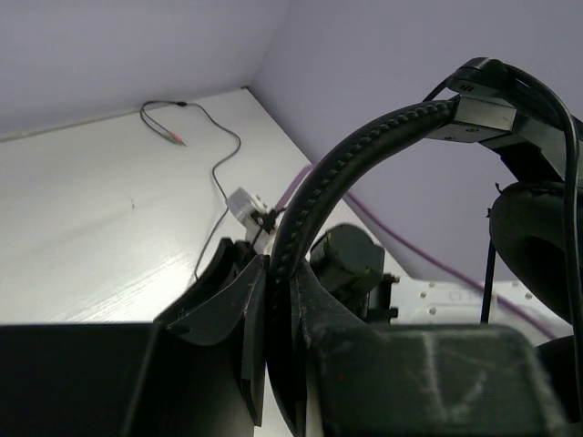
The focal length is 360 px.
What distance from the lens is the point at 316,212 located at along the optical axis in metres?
0.117

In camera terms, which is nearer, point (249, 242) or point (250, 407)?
point (250, 407)

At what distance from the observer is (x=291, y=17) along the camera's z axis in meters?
0.805

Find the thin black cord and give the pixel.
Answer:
[215,169]

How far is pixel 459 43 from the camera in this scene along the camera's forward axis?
630 mm

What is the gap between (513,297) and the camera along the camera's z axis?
14.31 inches

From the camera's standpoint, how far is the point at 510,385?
0.031 metres

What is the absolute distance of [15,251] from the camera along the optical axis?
50.0cm

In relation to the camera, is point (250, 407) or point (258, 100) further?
point (258, 100)

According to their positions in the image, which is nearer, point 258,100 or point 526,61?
point 526,61

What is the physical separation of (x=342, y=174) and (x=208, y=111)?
785 millimetres

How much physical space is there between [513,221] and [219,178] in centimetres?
65.1

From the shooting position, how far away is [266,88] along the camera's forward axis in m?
0.930

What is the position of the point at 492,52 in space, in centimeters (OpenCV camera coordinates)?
(34.0, -29.4, 60.4)

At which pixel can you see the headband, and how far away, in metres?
(364, 146), 0.118 metres

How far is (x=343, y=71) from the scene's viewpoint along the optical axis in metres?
0.782

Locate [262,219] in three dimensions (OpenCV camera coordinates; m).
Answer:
(-0.030, -0.004, 0.346)

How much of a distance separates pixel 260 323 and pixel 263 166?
0.744 m

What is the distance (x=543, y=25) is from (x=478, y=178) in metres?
0.270
